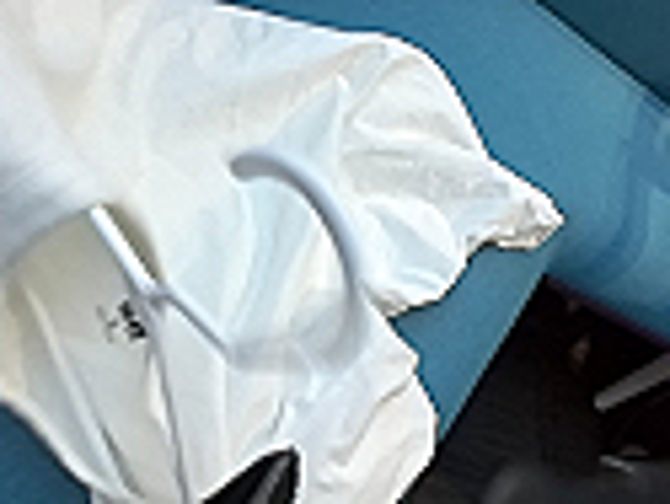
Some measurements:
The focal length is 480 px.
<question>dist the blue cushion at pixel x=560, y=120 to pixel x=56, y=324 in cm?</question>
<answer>71.0 cm</answer>
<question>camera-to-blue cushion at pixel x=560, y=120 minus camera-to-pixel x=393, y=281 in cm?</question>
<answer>30.0 cm</answer>
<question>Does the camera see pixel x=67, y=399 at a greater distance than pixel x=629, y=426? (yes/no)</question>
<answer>No</answer>
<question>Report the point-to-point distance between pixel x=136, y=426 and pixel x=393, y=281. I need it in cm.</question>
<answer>23.1 cm</answer>
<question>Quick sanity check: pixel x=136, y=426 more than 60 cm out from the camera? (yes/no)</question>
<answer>No</answer>
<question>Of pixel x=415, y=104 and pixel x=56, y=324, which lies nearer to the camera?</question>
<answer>Pixel x=56, y=324</answer>
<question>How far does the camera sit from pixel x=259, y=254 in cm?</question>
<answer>39.6 cm</answer>
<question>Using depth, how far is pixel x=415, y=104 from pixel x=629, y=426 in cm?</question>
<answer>101.8 cm</answer>
